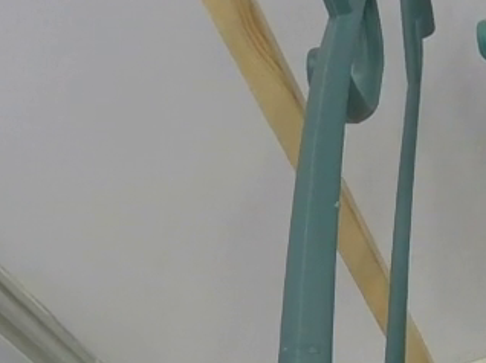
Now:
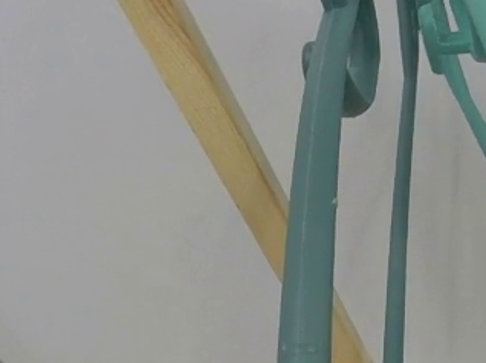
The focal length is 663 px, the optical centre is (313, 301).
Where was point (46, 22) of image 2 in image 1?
out of view
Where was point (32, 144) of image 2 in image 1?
[77, 109]
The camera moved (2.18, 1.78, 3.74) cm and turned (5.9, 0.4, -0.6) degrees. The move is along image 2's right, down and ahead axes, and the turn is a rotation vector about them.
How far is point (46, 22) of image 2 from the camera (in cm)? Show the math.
In image 1: out of view, so can't triangulate
Depth by eye ≈ 43.1 cm
